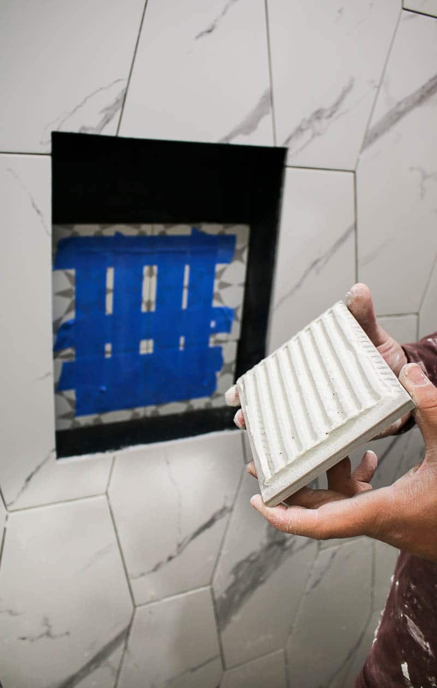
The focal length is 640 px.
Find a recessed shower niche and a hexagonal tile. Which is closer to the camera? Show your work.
Recessed shower niche: at (157, 284), depth ≈ 81.0 cm
Hexagonal tile: at (257, 582), depth ≈ 93.0 cm
Compare the depths: 81.0 < 93.0
Closer: recessed shower niche
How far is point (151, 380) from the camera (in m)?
0.851
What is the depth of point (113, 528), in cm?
81.3
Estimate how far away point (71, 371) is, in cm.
80.3
